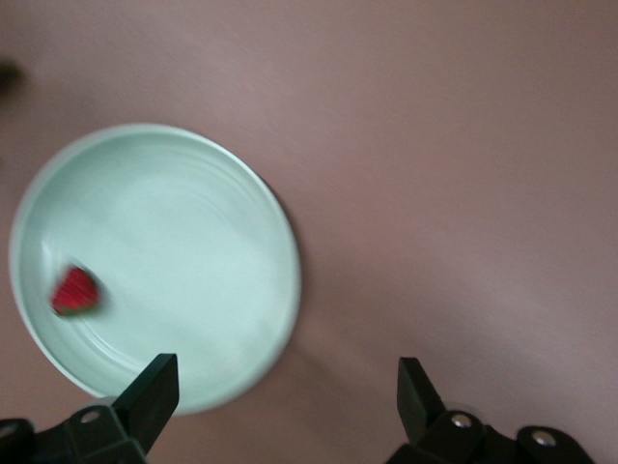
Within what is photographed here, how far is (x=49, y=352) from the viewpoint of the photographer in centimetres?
26.4

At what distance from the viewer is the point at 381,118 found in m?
0.26

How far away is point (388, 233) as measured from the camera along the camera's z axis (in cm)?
27.0

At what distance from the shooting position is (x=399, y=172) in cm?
26.5

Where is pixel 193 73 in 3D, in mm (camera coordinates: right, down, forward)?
(-84, -115, 264)

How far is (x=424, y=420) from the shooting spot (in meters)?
0.12

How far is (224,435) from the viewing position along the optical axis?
0.957ft

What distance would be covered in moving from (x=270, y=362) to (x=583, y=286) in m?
0.24

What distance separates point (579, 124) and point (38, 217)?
383 millimetres

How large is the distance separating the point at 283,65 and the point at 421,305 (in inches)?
7.81

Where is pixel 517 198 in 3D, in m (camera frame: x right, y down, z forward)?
(0.145, -0.027, 0.264)

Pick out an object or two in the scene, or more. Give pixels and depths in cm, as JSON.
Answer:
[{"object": "plate", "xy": [194, 243], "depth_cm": 27.2}]

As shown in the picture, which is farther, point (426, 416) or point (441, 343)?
point (441, 343)

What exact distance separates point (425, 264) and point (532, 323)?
91 millimetres

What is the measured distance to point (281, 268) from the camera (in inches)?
10.26

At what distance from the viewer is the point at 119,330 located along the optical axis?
280 mm

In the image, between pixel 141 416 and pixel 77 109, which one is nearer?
pixel 141 416

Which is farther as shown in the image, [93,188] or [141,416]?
[93,188]
